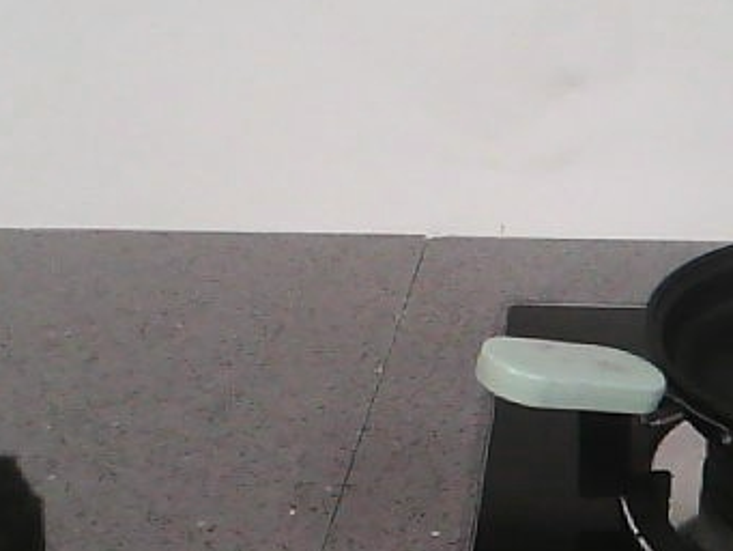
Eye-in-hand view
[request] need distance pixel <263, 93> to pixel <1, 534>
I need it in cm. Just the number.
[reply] 60.3
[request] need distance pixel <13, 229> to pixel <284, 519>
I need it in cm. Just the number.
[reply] 39.9
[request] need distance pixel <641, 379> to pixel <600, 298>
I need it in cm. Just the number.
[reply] 28.2
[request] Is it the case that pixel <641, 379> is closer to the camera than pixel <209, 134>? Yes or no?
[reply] yes
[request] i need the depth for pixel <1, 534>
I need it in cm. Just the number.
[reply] 8.9
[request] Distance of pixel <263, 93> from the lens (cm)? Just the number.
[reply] 67.6
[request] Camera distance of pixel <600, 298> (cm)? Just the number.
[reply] 60.4
